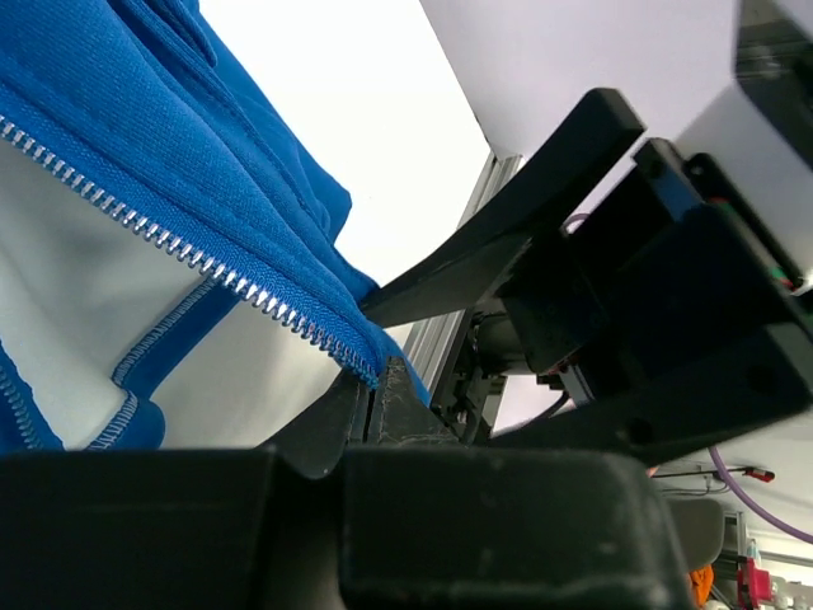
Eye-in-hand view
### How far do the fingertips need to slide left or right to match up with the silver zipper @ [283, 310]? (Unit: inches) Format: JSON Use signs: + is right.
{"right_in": -0.8}

